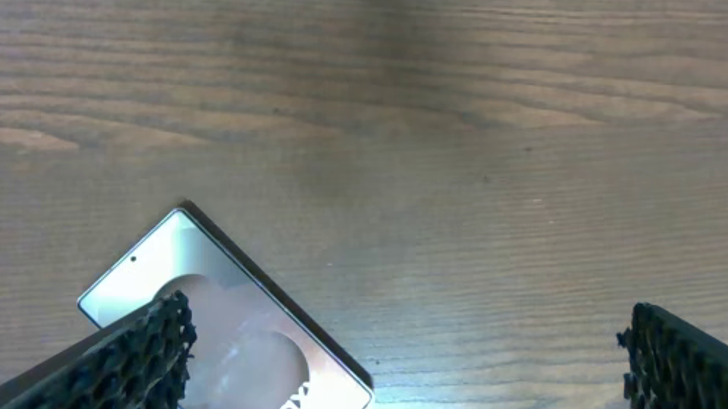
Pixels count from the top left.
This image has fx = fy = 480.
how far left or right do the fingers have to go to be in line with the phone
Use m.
0.083 metres left.

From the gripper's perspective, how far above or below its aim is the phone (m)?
0.157 metres down.

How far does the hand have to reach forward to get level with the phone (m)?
0.120 metres.

